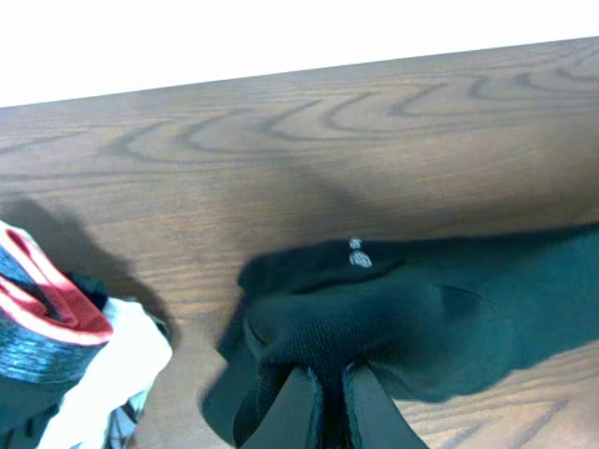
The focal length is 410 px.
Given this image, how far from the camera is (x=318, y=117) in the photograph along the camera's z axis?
0.590 metres

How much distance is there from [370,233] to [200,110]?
0.301m

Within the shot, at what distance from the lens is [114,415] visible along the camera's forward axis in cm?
39.7

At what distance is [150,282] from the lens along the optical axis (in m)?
0.488

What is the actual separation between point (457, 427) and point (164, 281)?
36.8cm

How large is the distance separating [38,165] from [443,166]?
1.781 feet

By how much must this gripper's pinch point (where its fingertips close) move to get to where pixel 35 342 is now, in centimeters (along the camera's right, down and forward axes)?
(-20.2, 5.4, 22.1)

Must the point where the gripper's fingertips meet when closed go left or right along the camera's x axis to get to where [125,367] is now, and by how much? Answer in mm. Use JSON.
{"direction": "left", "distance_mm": 166}

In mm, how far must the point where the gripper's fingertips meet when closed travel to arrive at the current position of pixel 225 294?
402

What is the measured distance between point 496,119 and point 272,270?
40.9 cm

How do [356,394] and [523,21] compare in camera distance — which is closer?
[356,394]

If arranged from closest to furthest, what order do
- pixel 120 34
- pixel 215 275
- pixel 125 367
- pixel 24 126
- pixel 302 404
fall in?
pixel 302 404 < pixel 125 367 < pixel 215 275 < pixel 120 34 < pixel 24 126

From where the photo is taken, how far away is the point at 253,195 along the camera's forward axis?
0.537 m

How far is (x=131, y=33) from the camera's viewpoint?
52.8 cm

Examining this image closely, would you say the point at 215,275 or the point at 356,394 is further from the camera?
the point at 215,275

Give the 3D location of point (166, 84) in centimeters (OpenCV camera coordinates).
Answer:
(-19.4, -20.6, 61.2)

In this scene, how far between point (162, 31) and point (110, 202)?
0.751ft

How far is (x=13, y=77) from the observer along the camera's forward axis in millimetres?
559

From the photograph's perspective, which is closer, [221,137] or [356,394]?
[356,394]

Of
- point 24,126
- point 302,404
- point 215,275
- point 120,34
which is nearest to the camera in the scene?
point 302,404

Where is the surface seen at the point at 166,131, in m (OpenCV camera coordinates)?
(-0.182, -0.129, 0.577)

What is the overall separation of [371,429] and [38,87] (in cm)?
67.3

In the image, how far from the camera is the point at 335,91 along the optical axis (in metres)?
0.612

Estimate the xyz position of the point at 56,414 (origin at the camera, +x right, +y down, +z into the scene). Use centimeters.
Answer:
(-20.7, 16.3, 36.2)

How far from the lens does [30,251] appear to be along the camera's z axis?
0.396 m

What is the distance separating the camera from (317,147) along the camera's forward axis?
0.569m

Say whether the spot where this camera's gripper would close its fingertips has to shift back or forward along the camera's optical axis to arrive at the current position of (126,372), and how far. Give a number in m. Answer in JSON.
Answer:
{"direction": "forward", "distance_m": 0.289}
